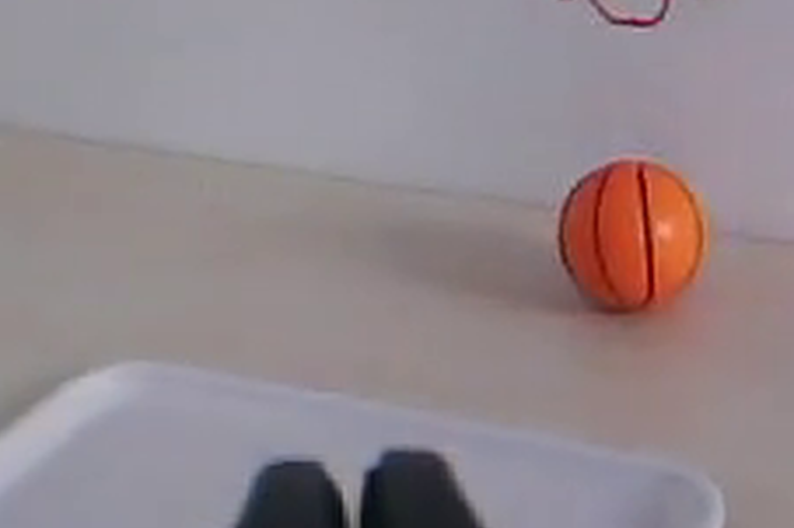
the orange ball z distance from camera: 70.4 centimetres
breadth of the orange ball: 5.8 centimetres
